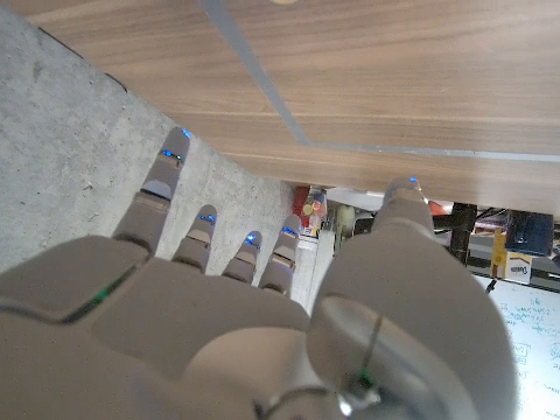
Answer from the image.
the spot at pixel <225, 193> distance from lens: 603 millimeters
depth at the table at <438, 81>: 215 millimeters
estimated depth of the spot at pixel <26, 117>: 267 millimeters
